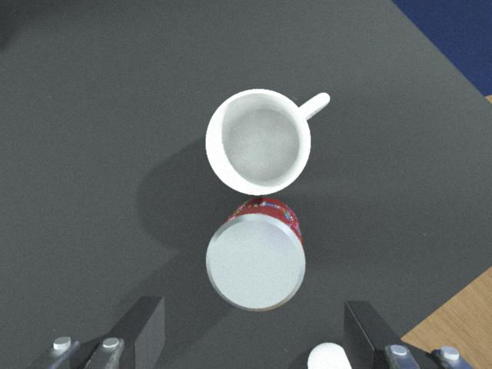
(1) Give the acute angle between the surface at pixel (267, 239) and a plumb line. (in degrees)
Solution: Around 90 degrees
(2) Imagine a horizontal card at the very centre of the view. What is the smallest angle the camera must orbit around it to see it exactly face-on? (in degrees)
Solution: Around 8 degrees
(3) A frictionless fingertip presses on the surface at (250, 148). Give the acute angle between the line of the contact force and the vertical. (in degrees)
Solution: Around 0 degrees
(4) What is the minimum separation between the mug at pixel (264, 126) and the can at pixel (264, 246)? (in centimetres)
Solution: Around 1 cm
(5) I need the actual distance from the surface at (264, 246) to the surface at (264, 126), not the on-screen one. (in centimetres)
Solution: Around 14 cm
